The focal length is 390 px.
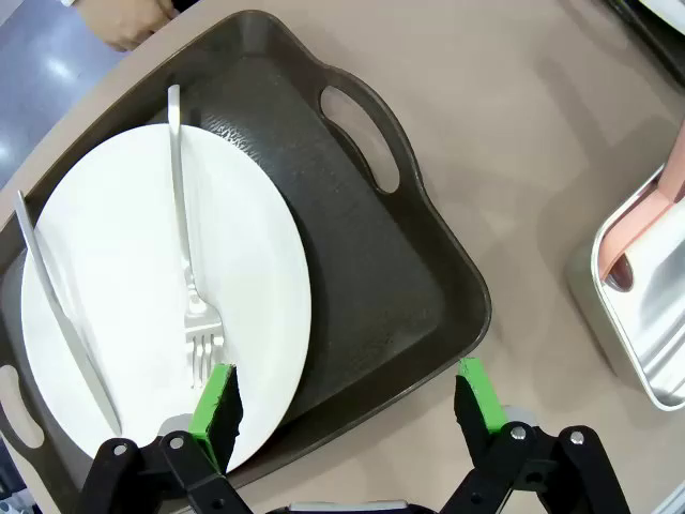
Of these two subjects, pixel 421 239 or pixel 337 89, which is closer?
pixel 421 239

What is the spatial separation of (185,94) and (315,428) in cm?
26.2

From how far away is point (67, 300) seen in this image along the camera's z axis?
0.825 feet

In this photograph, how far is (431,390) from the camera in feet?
0.751

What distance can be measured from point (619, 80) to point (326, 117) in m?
0.241

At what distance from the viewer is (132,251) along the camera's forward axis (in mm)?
250

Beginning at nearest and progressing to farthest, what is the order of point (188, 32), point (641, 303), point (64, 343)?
point (641, 303) < point (64, 343) < point (188, 32)

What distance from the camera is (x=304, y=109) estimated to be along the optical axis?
258 millimetres

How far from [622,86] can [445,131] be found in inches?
6.56

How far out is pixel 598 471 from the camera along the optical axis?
0.243ft

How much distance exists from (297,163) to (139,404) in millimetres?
204

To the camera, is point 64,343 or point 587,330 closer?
point 587,330

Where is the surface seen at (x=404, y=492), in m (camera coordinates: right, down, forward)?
(0.041, 0.150, 0.223)

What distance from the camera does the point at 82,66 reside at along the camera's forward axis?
4.475 ft

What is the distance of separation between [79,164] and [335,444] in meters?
0.280

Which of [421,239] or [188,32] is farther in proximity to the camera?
[188,32]

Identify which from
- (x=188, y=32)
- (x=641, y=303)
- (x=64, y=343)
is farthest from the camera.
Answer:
(x=188, y=32)

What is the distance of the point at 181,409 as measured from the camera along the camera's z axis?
23.7 cm

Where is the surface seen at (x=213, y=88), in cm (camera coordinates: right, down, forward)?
(-9.9, -13.5, 27.0)

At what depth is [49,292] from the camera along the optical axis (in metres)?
0.244

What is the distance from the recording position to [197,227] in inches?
9.53

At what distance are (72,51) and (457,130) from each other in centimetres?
205.8

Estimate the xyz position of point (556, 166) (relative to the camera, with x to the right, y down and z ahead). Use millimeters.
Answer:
(147, -66, 233)
